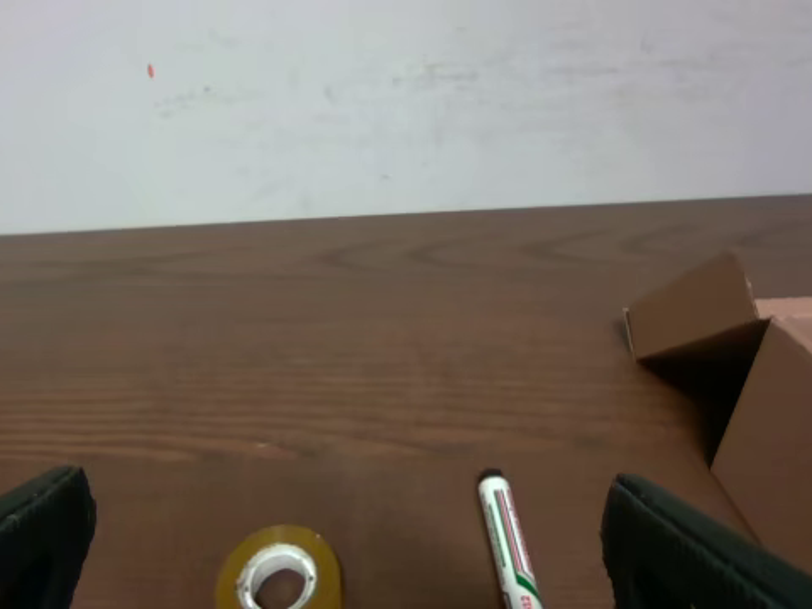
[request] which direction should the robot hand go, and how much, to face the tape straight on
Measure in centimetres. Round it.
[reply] Left 3 centimetres, down 14 centimetres
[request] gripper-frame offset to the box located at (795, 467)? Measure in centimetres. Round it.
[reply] Right 19 centimetres, down 9 centimetres, forward 11 centimetres
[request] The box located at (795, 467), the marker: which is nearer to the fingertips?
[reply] The marker
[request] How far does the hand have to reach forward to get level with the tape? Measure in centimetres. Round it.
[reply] 11 centimetres
